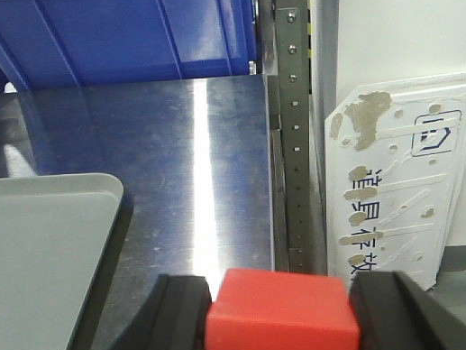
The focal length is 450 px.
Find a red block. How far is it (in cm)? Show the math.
Position in the image: (283, 332)
Opposite edges: (205, 341), (358, 341)
Span in the image = 358 - 205 = 153 px
Physical span ~ 3.2 cm
Depth = focal length * physical span / span in the image = 450 * 3.2 / 153 = 9.4 cm
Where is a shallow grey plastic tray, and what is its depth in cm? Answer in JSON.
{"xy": [52, 222], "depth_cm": 38.4}
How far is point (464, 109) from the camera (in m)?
0.87
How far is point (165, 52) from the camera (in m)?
0.57
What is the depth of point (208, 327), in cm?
9.4
